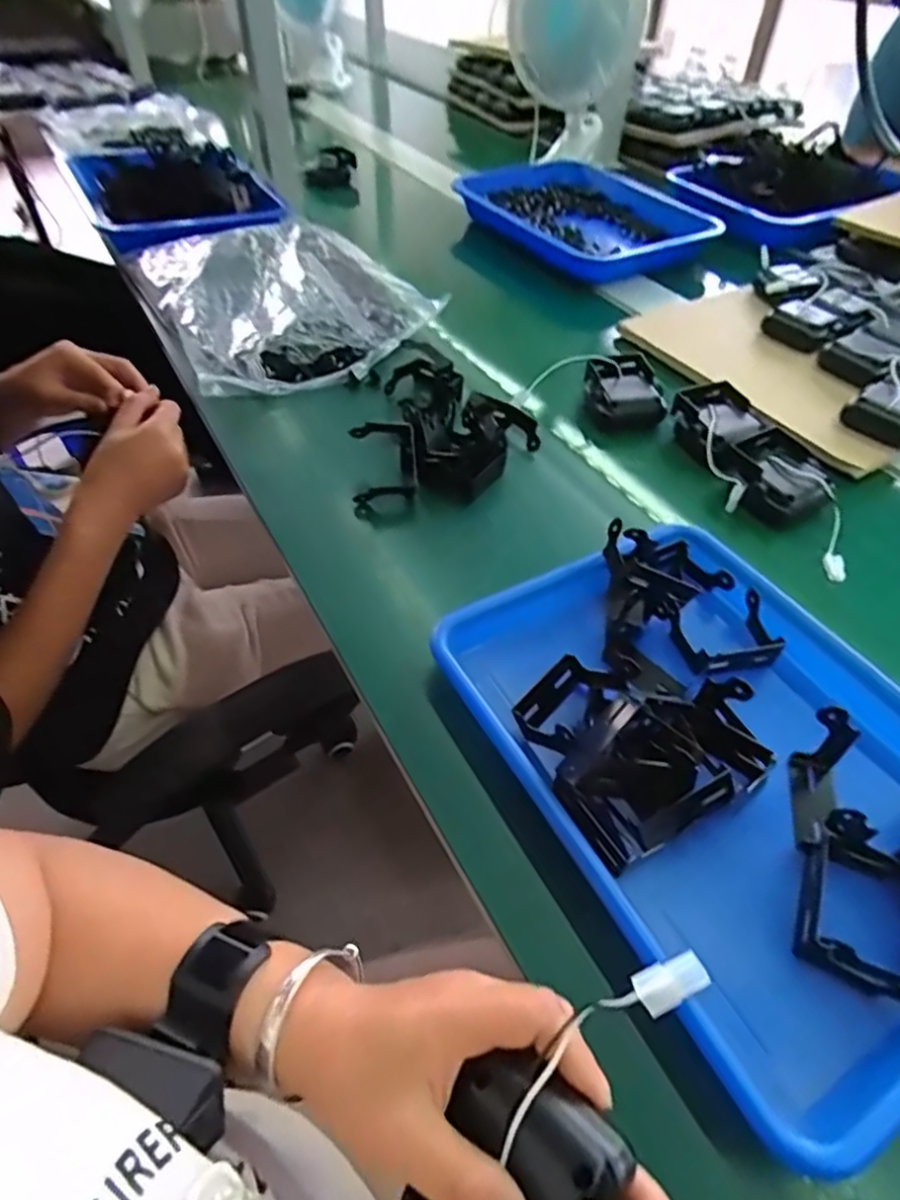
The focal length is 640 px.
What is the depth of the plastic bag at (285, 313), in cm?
77.0
